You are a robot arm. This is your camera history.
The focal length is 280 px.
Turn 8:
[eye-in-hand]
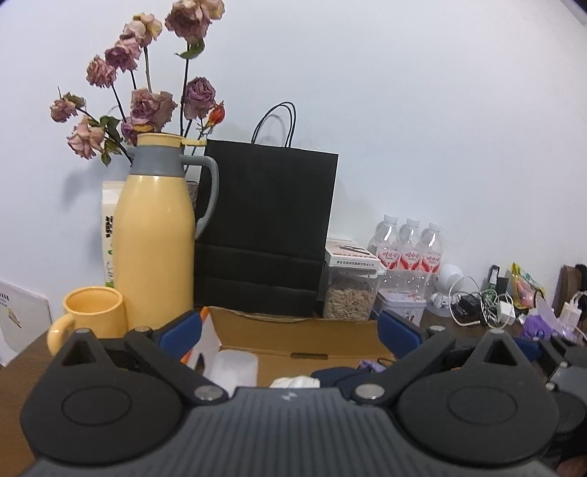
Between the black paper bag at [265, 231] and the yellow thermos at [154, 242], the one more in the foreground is the yellow thermos.
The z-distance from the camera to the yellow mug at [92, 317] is 0.27m.
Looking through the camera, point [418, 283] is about 0.62m away.
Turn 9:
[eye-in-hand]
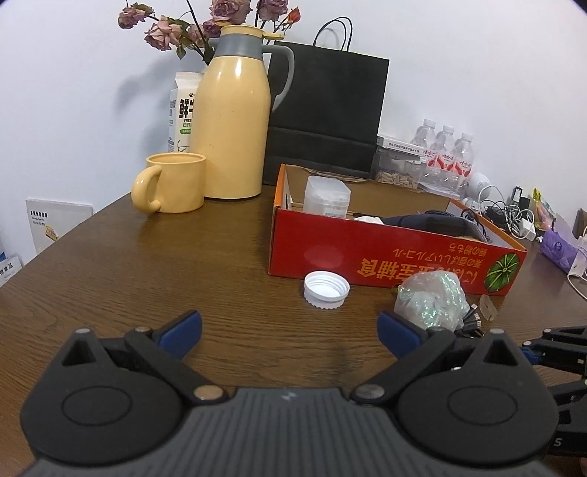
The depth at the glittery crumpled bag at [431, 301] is 0.19m.
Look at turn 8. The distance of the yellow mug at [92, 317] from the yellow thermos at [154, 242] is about 0.14m.
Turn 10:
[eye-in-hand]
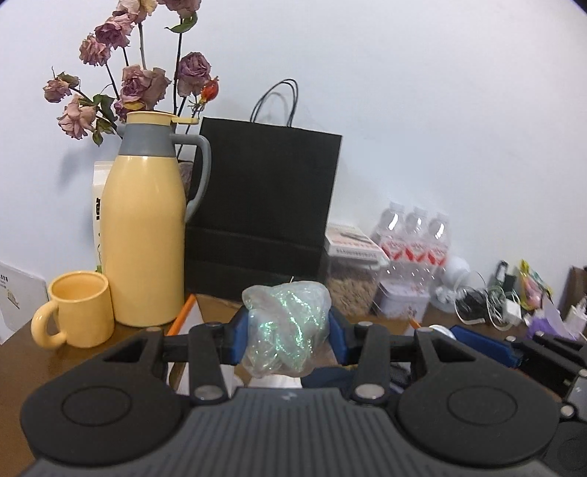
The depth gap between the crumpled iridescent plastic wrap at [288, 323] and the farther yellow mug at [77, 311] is 0.13m.
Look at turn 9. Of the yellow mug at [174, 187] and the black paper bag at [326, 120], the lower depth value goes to the yellow mug.
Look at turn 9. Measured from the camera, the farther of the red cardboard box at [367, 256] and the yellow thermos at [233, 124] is the yellow thermos.
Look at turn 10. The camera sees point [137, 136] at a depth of 0.31m.
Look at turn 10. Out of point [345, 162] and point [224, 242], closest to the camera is point [224, 242].
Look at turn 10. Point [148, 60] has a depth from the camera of 0.48m.
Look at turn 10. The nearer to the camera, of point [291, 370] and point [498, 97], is point [291, 370].
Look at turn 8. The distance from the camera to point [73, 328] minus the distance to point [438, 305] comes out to -0.37m.
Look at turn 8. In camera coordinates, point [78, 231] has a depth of 0.58m.
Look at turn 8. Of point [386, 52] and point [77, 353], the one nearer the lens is point [77, 353].
